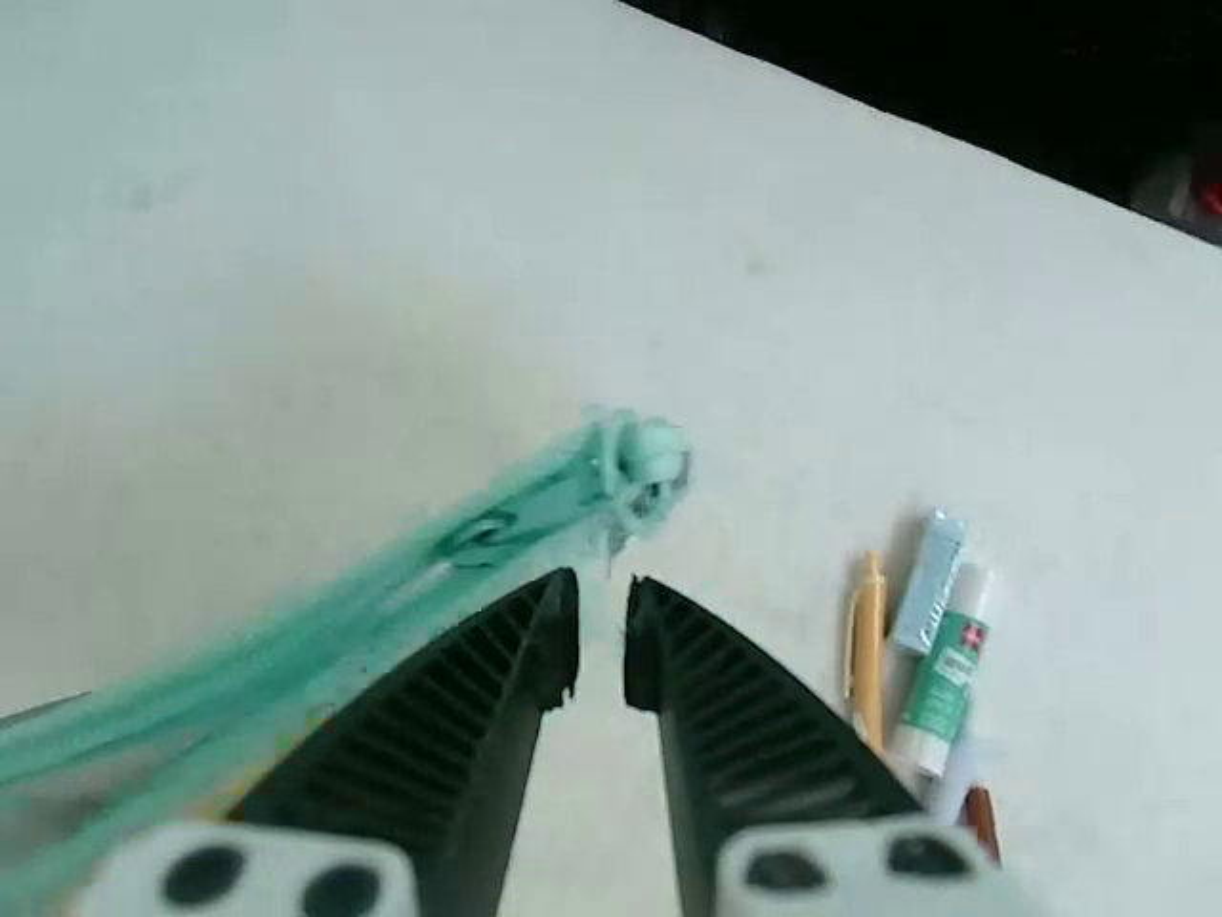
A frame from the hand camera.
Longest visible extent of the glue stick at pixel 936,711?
approx. 0.083 metres

